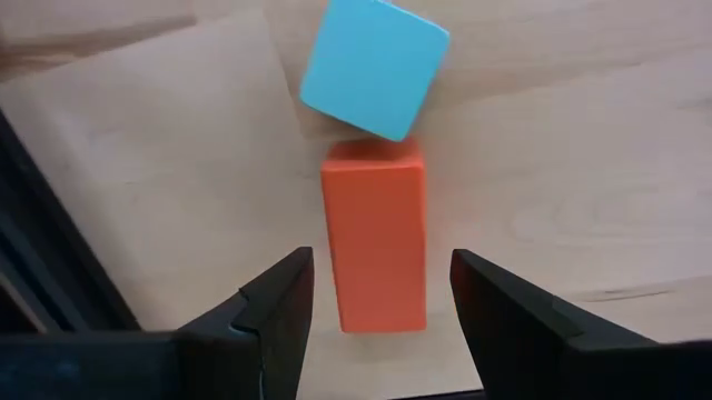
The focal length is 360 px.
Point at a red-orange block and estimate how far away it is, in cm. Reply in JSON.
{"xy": [372, 167], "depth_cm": 9.9}
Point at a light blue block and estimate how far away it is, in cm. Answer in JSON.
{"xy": [379, 49], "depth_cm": 8.6}
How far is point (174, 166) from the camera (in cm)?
13.8
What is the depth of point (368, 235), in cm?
11.0
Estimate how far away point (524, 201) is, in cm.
13.5
